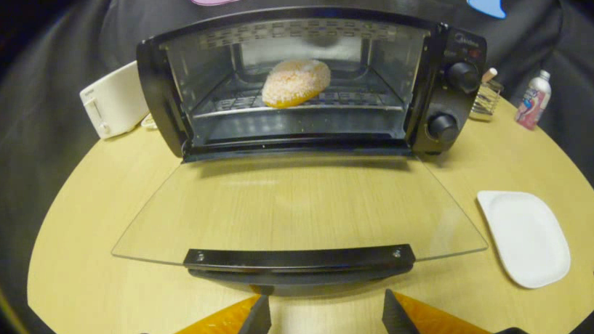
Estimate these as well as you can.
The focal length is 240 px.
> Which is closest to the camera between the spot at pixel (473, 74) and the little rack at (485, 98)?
spot at pixel (473, 74)
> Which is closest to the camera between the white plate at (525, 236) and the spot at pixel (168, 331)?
spot at pixel (168, 331)
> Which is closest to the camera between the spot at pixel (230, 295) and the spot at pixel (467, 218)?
spot at pixel (230, 295)
